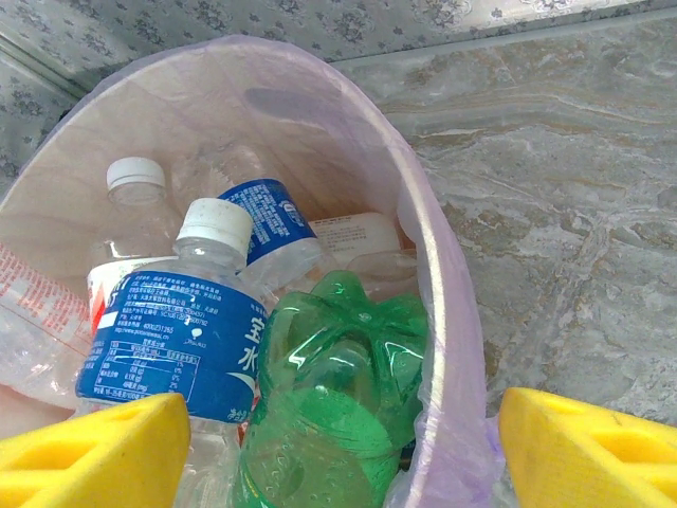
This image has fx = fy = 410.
Not the pixel distance, the real one: how far is the blue-labelled bottle near [175, 338] from point [252, 247]? Roughly is fine. Tell me briefly.

Straight-line distance, the blue-labelled bottle near [175, 338] to point [252, 247]: 3 inches.

Not the pixel distance, the real one: how far is point [124, 338] from the green bottle near [339, 402]? Roughly is fine. Tell me briefly.

Straight-line distance, point [124, 338] to the green bottle near [339, 402]: 3 inches.

Not the pixel distance, the real one: how far is point [295, 415] from point [347, 140]? Roughly is fine. Tell me briefly.

Straight-line distance, point [295, 415] to point [347, 140]: 5 inches.

